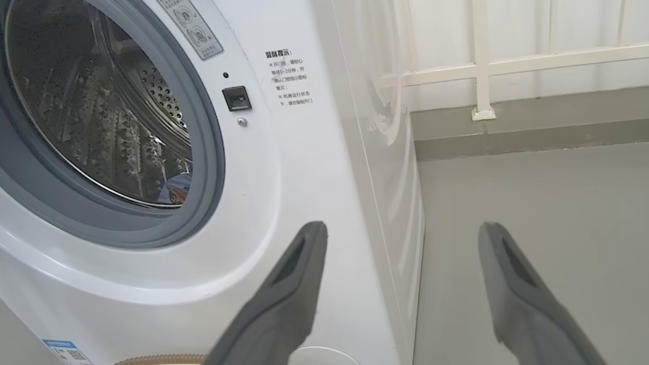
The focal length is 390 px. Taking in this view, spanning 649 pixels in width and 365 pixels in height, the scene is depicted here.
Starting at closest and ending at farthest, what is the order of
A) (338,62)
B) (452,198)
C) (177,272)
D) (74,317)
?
1. (338,62)
2. (177,272)
3. (74,317)
4. (452,198)

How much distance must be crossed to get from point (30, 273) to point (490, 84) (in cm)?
106.1

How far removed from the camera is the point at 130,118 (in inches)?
28.45

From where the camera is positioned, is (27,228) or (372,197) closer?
(372,197)

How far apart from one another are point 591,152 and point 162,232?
964 millimetres

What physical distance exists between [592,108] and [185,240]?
102.6 centimetres

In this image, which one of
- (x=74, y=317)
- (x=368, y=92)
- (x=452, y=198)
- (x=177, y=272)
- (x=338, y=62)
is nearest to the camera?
(x=338, y=62)

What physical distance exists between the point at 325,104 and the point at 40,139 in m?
0.424

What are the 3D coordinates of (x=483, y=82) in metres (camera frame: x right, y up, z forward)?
(0.430, 0.274, 0.974)

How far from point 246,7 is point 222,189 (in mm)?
195

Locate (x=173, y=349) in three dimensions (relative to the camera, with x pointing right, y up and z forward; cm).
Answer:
(-20.7, -23.3, 57.8)

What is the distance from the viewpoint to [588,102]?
958 mm

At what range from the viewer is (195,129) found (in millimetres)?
381

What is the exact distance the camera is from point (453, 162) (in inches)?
40.41

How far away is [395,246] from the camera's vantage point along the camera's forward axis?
1.603 ft

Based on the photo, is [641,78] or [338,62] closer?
[338,62]

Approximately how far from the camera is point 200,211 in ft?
1.445

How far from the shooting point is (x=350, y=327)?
45.8 centimetres

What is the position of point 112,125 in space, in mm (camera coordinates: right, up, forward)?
(-350, 96, 698)

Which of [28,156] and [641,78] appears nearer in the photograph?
[28,156]

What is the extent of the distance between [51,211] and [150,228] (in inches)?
5.00

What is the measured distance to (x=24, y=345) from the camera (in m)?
0.851

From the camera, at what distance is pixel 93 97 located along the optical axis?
679 mm
